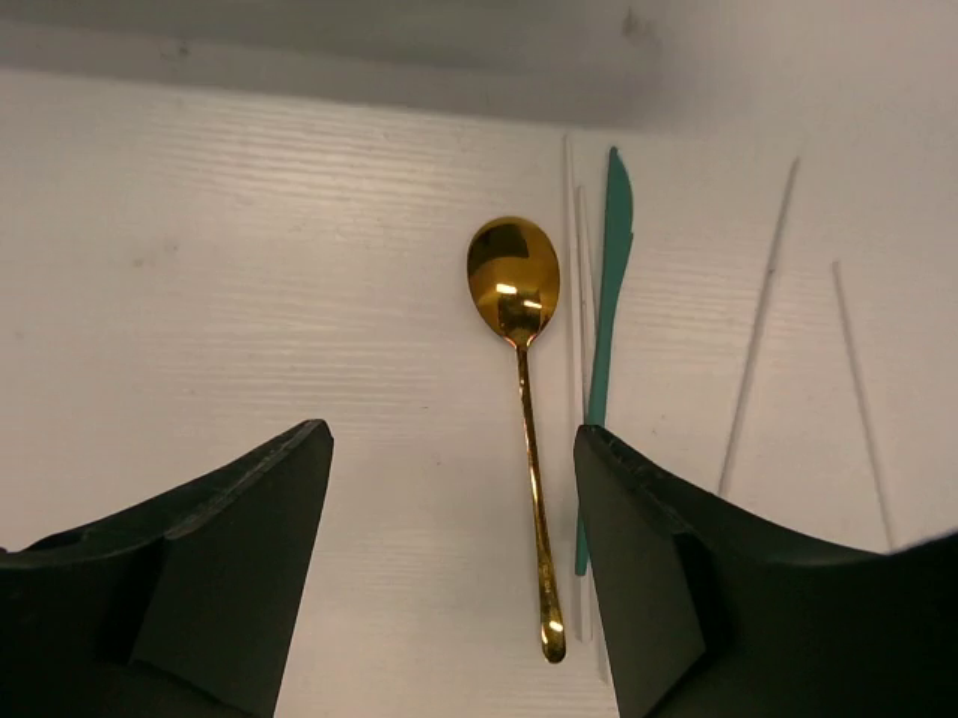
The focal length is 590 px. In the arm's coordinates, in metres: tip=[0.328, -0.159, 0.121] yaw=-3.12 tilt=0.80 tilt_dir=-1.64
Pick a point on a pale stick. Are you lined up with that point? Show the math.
Pale stick: pixel (577, 301)
Spot straight below the gripper: (438, 384)
Offset right in the image: about 0.061 m
Offset up in the image: about 0.038 m
Image right, in the arm's axes = (cos(yaw), sin(yaw)) = (cos(-3.12), sin(-3.12)) = (-1.000, -0.022)
Image up, in the arm's axes = (-sin(yaw), cos(yaw)) = (0.022, -1.000)
Move = offset right * image right + offset up * image up = 0.061 * (-1.000, -0.022) + 0.038 * (0.022, -1.000) = (-0.060, -0.039) m
Goal = tip + move = (0.328, -0.159) + (-0.060, -0.039) = (0.268, -0.198) m
Length of the move = sqrt((-0.060)^2 + (-0.039)^2) = 0.072 m
Lined up (within 0.02 m)? 0.072 >= 0.02, so no
